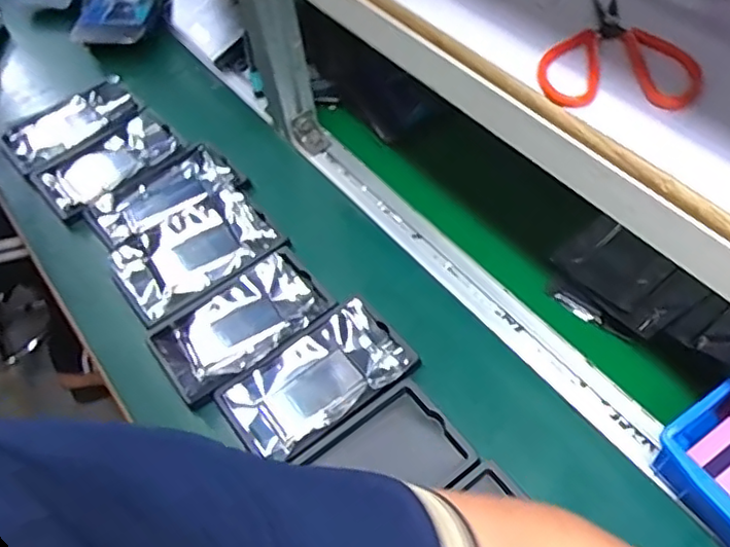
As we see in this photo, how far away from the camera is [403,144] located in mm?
761

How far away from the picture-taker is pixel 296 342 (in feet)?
1.843

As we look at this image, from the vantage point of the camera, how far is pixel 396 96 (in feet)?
2.352

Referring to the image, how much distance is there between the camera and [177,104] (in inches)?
33.04

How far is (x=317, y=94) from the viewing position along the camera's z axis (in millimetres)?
732

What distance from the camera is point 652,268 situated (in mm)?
575

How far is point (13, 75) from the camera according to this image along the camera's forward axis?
2.905 feet

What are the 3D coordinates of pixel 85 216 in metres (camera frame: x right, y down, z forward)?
(-0.292, -0.060, 0.674)

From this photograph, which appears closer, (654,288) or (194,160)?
(654,288)

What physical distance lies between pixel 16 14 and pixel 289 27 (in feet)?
1.748

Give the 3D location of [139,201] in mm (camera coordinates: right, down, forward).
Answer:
(-246, -79, 700)

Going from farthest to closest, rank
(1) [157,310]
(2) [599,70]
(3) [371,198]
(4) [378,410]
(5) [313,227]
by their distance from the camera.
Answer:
(5) [313,227] > (3) [371,198] > (1) [157,310] > (4) [378,410] > (2) [599,70]

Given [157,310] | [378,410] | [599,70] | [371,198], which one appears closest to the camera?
[599,70]

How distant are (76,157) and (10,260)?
40.9 cm

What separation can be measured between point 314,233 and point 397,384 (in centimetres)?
30.0

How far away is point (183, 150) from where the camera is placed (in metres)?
0.713

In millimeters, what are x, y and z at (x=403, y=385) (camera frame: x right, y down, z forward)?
(32, 94, 530)

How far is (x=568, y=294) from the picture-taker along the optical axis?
0.578 m

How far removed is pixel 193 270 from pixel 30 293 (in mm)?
948

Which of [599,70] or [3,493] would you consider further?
[599,70]

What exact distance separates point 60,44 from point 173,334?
520 millimetres

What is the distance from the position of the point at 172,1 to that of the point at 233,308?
0.492 meters

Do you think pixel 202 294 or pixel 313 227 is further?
pixel 313 227
